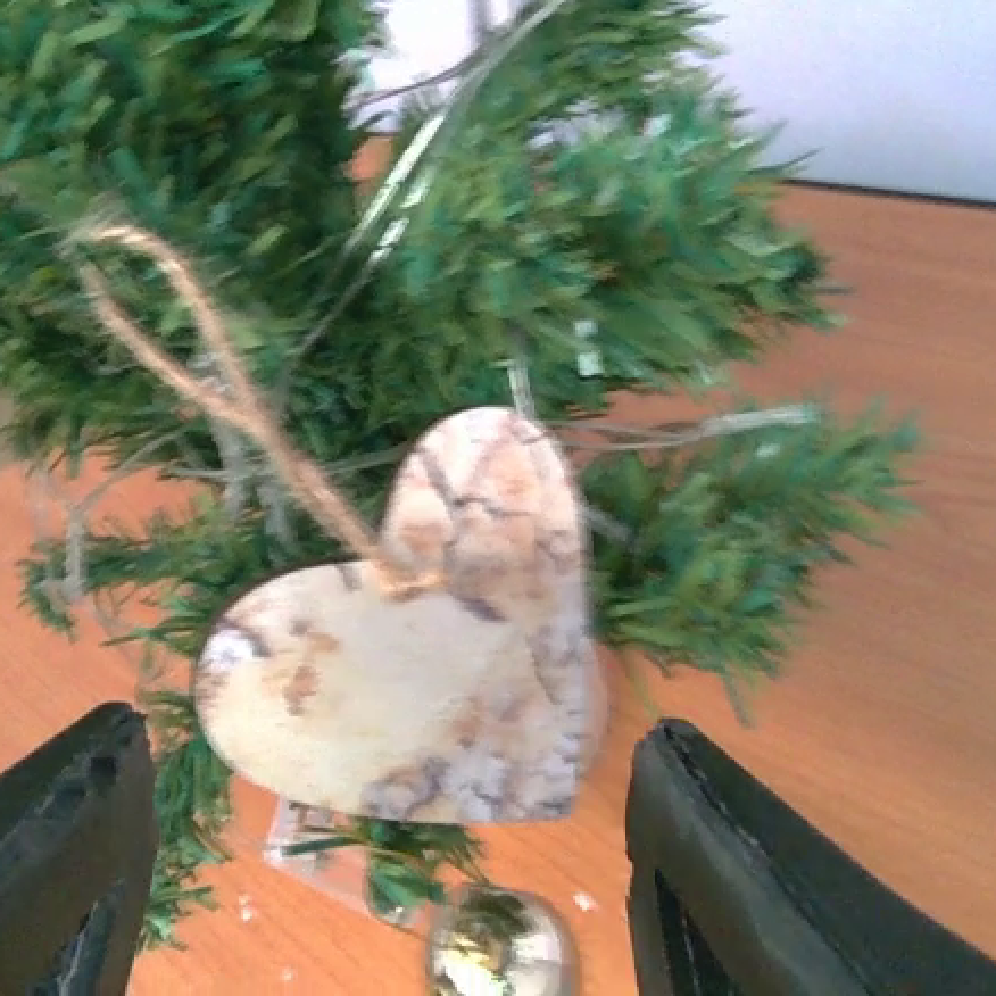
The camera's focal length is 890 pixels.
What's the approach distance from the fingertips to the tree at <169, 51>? 8.4 cm.
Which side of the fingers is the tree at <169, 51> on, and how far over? Left 3.7 cm.
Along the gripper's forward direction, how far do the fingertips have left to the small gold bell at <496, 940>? 5.5 cm.
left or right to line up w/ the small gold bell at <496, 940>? Right.
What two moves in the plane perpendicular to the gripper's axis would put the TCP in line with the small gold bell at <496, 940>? Right 2.2 cm, down 11.8 cm.
